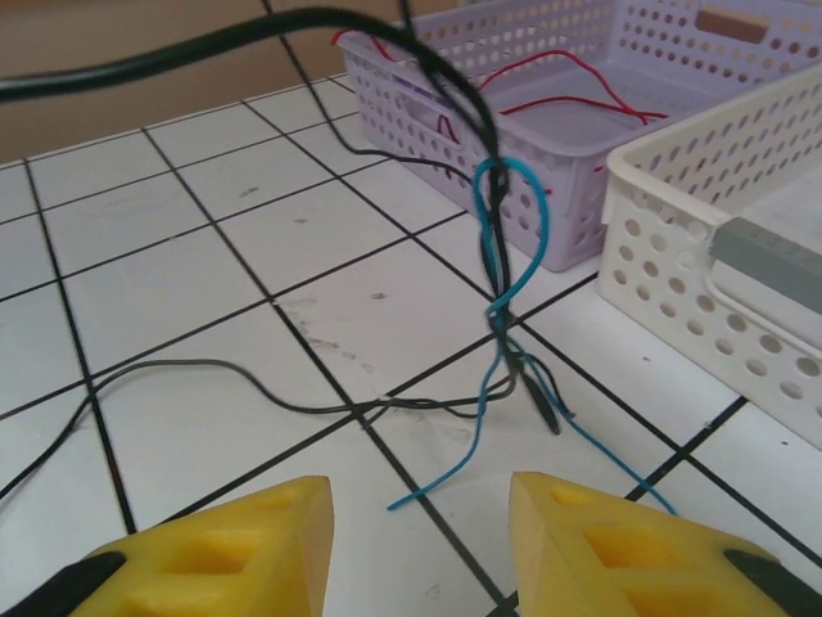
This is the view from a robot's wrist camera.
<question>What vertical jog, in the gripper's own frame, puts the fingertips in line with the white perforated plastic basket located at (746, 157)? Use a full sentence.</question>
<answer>The up/down move of the end effector in its own frame that lines it up with the white perforated plastic basket located at (746, 157) is 2.2 centimetres up.</answer>
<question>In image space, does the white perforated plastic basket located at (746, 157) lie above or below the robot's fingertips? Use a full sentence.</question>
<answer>The white perforated plastic basket located at (746, 157) appears above the robot's fingertips in the picture.</answer>
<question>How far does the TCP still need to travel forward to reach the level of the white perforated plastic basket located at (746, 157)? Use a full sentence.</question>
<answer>The remaining forward travel before the fingers are even with the white perforated plastic basket located at (746, 157) is 24.6 centimetres.</answer>
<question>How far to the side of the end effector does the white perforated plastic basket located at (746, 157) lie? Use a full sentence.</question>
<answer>The horizontal offset in the image from the tool tip to the white perforated plastic basket located at (746, 157) is 20.0 centimetres right.</answer>
